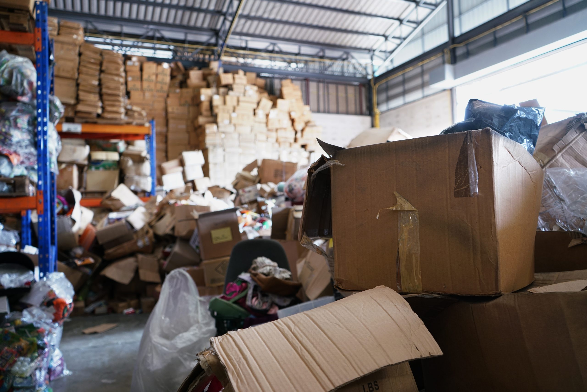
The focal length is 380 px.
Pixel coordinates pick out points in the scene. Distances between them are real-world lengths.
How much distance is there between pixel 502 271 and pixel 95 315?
4.35 meters

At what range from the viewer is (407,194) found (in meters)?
0.97

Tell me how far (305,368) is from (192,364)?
1.43m

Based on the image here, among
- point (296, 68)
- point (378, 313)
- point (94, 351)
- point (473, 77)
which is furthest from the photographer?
point (296, 68)

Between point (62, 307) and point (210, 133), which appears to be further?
point (210, 133)

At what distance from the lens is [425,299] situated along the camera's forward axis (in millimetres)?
940

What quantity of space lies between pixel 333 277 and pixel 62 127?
5106 mm

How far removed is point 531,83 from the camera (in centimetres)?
626

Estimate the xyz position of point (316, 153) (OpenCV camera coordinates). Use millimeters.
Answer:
(525, -964, 8719)

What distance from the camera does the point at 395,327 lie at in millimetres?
759

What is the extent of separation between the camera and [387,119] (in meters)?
10.2

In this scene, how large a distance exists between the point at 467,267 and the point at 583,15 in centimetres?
598

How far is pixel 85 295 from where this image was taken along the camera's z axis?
430 cm

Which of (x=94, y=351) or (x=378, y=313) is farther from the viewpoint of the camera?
(x=94, y=351)

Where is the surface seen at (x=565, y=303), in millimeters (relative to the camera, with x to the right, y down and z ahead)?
(580, 228, 817)

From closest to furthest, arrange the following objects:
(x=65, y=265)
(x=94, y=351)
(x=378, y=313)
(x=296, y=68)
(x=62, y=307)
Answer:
1. (x=378, y=313)
2. (x=62, y=307)
3. (x=94, y=351)
4. (x=65, y=265)
5. (x=296, y=68)

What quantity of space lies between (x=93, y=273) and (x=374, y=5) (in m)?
7.76

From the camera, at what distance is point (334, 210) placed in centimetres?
110

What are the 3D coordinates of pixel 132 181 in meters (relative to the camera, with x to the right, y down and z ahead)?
(-2.50, -0.23, 5.96)

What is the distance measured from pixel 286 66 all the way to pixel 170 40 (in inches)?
112

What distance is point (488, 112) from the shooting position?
1.03 meters

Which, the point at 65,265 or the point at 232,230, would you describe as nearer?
the point at 232,230

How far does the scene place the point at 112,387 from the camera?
7.70 feet
